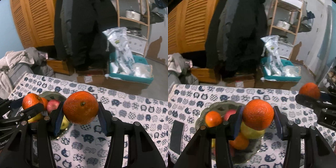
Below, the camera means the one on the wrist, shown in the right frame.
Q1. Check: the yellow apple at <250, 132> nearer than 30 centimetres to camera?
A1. yes

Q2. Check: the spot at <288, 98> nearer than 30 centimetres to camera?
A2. no

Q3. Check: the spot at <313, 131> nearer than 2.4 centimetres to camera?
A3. no

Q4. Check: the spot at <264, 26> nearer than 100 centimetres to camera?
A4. yes

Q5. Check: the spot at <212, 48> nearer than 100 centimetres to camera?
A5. yes

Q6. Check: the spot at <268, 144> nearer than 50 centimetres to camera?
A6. yes

